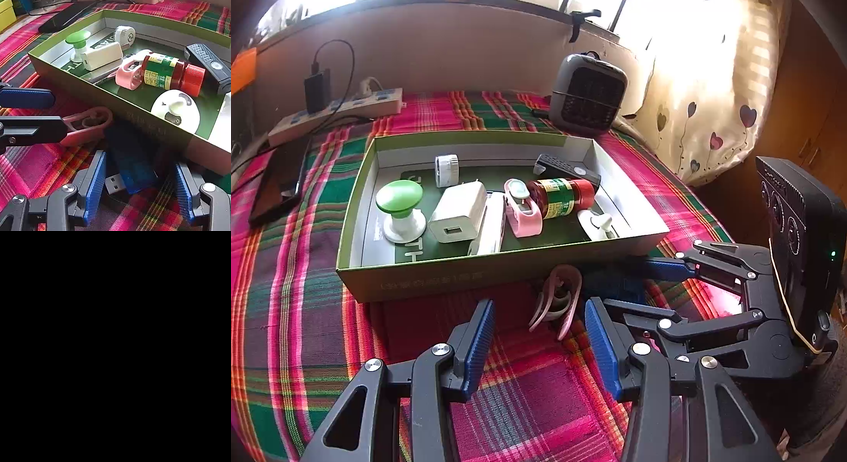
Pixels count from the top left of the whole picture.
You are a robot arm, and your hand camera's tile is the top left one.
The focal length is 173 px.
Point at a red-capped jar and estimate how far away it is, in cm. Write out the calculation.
Location: (171, 73)
Edges: (141, 65), (201, 82)
Span in pixels = √((201 - 141)² + (82 - 65)²) = 62 px
Physical span ≈ 5.6 cm
Depth = focal length × physical span / span in pixels = 173 × 5.6 / 62 = 15.6 cm
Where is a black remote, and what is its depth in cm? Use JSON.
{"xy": [211, 67], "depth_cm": 15.5}
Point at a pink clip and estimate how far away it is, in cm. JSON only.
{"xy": [88, 124], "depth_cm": 14.0}
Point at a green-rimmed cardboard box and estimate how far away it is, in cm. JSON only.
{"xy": [219, 150], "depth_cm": 9.4}
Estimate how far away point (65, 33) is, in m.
0.209
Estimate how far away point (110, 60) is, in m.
0.181
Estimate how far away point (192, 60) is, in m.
0.177
